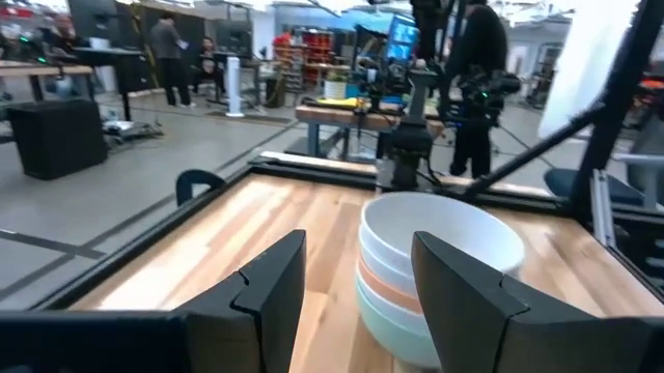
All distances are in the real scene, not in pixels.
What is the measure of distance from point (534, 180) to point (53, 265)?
3.677 meters

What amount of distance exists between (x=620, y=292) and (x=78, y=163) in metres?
3.740

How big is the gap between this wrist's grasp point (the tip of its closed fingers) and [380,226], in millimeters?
255

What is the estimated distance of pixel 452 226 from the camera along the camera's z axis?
1.206 ft

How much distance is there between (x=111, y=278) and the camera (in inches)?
16.86

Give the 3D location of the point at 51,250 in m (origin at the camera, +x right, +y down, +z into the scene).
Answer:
(-1.612, 0.347, 1.893)

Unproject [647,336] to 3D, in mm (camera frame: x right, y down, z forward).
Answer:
(32, 15, 34)

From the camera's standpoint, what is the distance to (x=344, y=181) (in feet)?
2.597

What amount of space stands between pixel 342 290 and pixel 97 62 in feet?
14.622

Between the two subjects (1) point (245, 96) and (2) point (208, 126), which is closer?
(2) point (208, 126)

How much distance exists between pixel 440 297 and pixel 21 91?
4.796 meters

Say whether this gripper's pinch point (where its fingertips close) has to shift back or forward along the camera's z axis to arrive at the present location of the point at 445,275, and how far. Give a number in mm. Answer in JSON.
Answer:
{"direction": "back", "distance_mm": 30}

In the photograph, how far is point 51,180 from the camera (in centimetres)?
278.5

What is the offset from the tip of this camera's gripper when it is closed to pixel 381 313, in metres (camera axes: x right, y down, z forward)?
(0.032, 0.091, 0.188)

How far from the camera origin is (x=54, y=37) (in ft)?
11.677

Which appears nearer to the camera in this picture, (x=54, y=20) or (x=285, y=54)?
(x=54, y=20)

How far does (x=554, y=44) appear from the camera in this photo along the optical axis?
14.771ft

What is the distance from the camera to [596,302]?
1.479 ft

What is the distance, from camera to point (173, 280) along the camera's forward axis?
435 millimetres

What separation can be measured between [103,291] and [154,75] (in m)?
5.253

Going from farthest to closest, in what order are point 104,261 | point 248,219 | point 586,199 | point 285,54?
point 285,54 > point 586,199 > point 248,219 > point 104,261

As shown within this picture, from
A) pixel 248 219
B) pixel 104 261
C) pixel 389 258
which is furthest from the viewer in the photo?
pixel 248 219

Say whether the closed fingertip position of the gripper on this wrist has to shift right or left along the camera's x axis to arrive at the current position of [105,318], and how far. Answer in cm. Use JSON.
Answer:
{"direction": "left", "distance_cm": 3.4}

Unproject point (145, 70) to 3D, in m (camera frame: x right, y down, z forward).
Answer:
(-2.668, -1.678, 4.714)

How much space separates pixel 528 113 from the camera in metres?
4.971

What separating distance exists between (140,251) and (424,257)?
499mm

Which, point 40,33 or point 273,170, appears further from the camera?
point 40,33
